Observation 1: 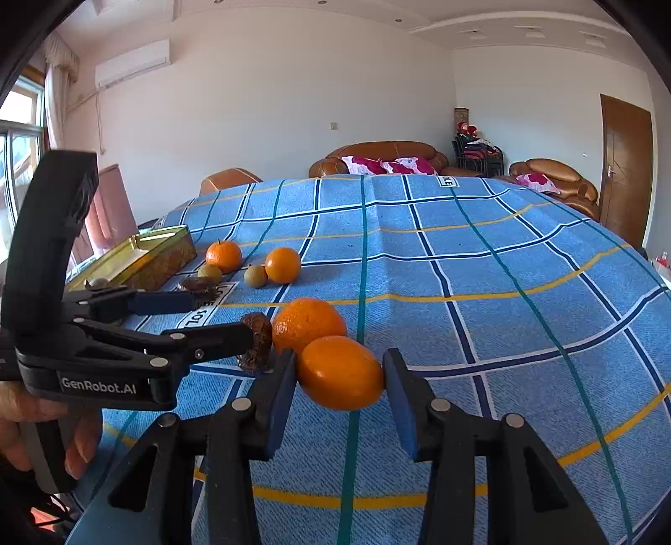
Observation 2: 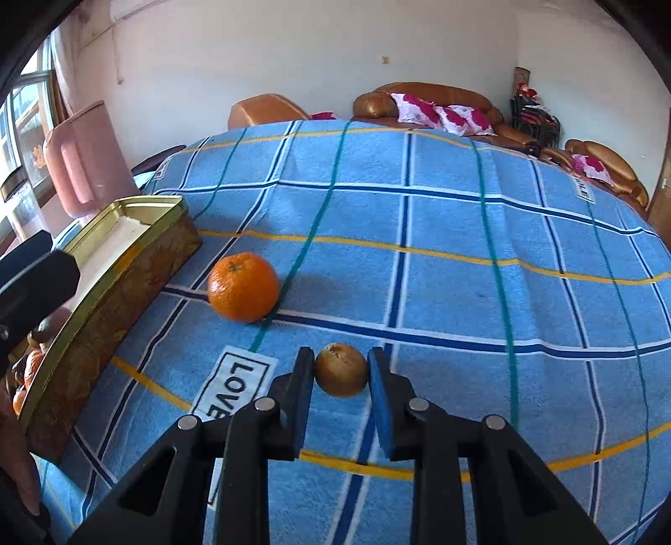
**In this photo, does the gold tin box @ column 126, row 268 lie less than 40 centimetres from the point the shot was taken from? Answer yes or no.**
yes

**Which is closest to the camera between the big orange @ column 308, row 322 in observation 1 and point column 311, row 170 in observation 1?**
the big orange @ column 308, row 322 in observation 1

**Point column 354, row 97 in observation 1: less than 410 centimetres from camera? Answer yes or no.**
yes

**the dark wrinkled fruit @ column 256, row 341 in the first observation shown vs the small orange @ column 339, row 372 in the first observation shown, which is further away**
the dark wrinkled fruit

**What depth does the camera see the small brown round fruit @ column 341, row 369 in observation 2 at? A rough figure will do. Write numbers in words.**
ten centimetres

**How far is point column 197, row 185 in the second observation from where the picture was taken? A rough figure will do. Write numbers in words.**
thirty centimetres

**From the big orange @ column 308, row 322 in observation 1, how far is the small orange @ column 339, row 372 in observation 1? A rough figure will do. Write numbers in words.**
five centimetres

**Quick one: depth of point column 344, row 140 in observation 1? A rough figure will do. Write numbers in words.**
two hundred sixty-seven centimetres

